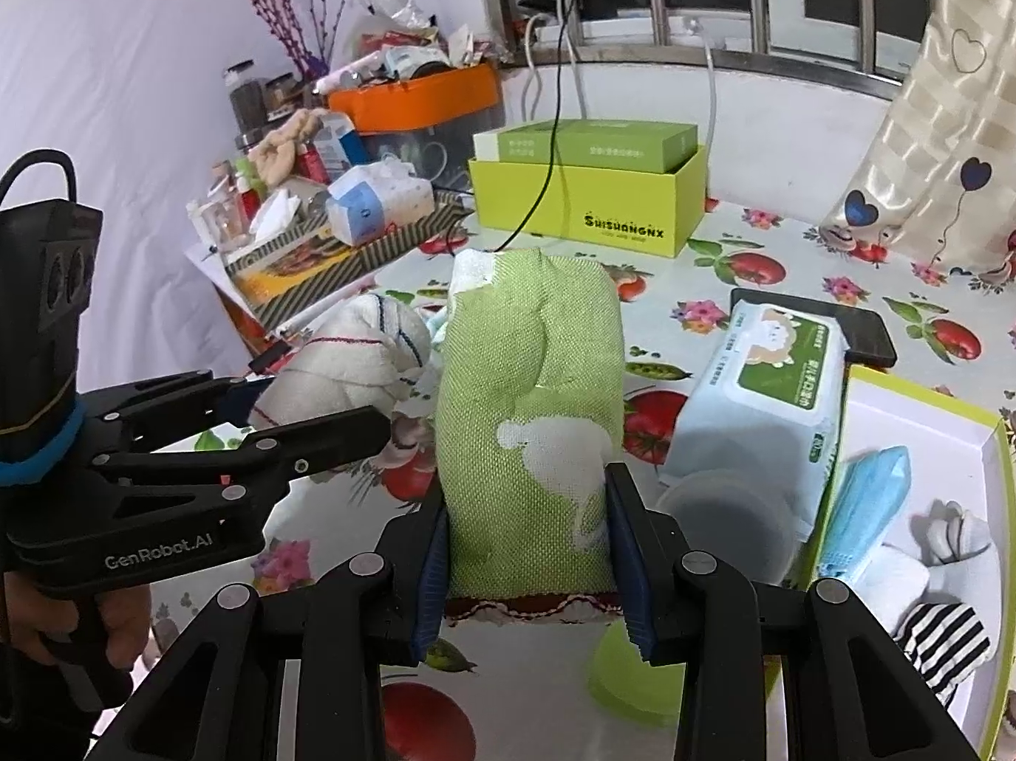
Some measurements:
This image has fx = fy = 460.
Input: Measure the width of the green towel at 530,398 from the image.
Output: 1.9 inches.
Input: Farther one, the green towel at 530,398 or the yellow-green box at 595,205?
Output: The yellow-green box.
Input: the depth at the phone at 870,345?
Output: 12.3 inches.
